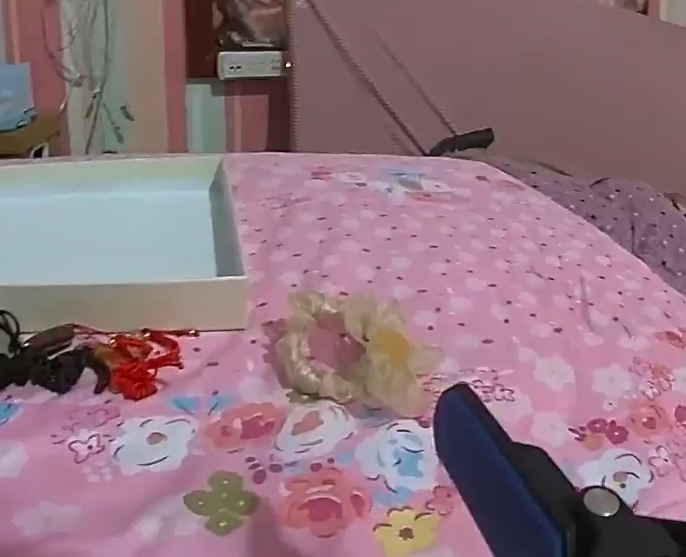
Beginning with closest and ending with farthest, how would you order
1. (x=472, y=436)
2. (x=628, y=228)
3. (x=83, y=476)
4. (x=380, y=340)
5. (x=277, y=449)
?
(x=472, y=436)
(x=83, y=476)
(x=277, y=449)
(x=380, y=340)
(x=628, y=228)

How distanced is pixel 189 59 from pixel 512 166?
753 mm

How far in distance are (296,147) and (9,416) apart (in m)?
0.97

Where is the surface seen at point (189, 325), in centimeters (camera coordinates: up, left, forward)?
(-2.7, 8.5, 29.0)

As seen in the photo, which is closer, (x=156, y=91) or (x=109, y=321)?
(x=109, y=321)

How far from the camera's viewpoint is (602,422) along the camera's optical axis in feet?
0.81

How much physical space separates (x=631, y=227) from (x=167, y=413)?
0.92 meters

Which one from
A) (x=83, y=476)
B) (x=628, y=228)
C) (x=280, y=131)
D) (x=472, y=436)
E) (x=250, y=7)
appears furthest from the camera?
(x=280, y=131)

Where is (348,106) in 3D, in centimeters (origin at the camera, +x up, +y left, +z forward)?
(36.4, -2.0, 111.0)

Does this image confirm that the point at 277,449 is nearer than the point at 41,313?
Yes

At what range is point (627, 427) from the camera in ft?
0.79

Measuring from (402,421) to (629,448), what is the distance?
0.12 metres

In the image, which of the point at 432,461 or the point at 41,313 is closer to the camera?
the point at 432,461

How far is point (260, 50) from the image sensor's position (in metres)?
1.11

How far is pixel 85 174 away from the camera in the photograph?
0.45 m

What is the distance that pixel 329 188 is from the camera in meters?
0.49

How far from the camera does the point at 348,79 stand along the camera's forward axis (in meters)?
1.09

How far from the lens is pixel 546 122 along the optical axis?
124.1 centimetres

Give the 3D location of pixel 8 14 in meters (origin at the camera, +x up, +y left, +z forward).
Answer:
(0.614, 0.745, 0.947)

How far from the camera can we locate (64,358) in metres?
0.24

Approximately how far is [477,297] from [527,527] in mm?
278

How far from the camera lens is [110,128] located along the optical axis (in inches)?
44.23

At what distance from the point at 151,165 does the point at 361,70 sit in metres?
0.74
